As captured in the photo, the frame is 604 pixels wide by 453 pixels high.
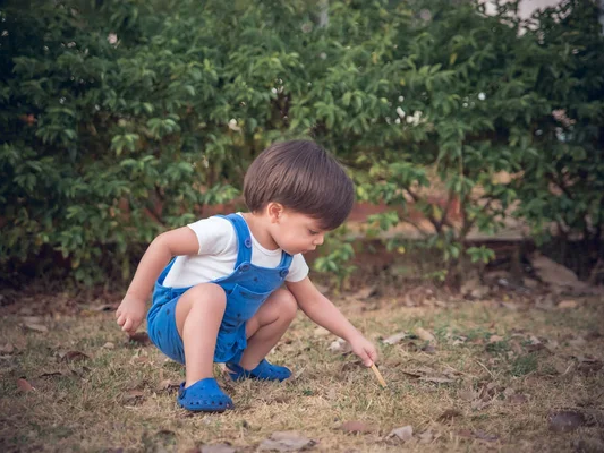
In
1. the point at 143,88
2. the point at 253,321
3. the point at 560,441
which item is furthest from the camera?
the point at 143,88

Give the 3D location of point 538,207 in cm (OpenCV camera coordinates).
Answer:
(152, -12, 473)

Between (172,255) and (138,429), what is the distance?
1.91ft

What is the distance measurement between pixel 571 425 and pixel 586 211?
2995 mm

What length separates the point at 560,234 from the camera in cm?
532

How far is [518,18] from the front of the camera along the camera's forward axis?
480 centimetres

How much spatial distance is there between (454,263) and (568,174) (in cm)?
99

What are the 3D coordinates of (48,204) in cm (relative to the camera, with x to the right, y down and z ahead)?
(-157, -14, 451)

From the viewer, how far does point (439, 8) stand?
4745 millimetres

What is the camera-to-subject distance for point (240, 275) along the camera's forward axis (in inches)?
103

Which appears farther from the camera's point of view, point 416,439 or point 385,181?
point 385,181

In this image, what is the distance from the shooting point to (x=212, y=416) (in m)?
2.36

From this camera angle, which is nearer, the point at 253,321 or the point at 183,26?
the point at 253,321

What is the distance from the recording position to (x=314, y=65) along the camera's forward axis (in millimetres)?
4575

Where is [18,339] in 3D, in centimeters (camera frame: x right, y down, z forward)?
(-137, 54, 353)

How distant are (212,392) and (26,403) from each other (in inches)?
24.8

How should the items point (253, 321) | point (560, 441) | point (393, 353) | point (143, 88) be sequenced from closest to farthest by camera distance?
point (560, 441) → point (253, 321) → point (393, 353) → point (143, 88)

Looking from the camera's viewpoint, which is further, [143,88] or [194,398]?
[143,88]

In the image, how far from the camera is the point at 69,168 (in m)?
4.40

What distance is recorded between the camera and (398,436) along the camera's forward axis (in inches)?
86.9

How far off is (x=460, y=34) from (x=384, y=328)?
203 cm

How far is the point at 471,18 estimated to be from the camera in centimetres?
467

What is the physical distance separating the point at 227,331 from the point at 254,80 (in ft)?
7.14
